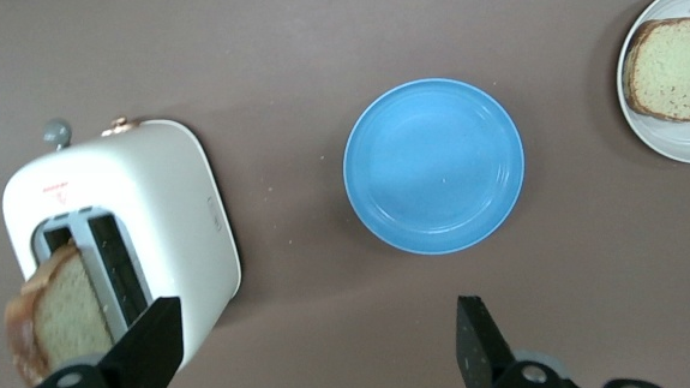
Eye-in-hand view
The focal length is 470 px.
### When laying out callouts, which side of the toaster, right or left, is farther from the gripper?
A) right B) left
B

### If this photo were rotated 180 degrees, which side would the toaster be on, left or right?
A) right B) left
A

